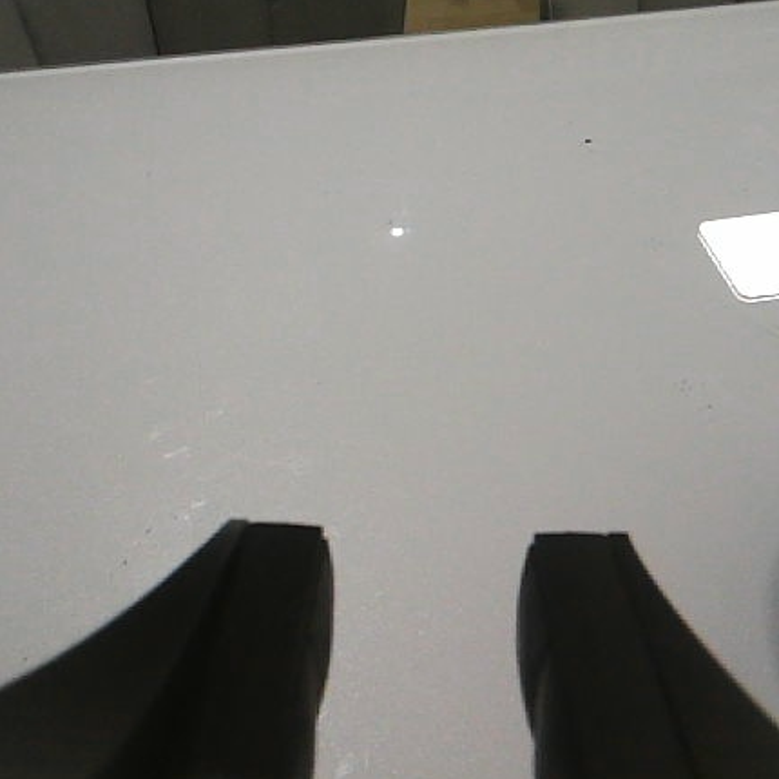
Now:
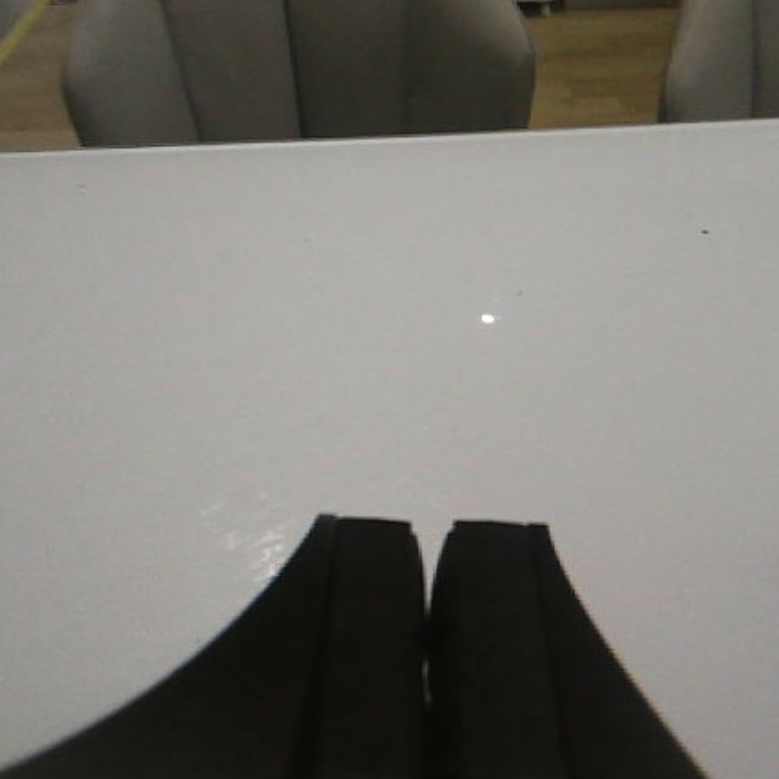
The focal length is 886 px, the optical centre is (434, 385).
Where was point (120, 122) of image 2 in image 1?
out of view
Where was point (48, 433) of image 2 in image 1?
out of view
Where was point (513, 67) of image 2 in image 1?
out of view
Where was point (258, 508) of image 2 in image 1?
[100, 492]
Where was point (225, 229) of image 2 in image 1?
[56, 167]
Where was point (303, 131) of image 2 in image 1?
[159, 46]
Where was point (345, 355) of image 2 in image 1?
[197, 306]
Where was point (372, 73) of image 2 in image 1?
out of view
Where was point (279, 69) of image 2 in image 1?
out of view
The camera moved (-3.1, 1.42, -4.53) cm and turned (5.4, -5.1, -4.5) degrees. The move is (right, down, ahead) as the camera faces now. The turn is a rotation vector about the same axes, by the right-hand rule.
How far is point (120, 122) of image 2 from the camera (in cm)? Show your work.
Same point in image 1: out of view, so can't triangulate
Depth ~ 92.0 cm
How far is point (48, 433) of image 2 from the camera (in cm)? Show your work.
Same point in image 1: out of view, so can't triangulate
Depth ~ 51.8 cm
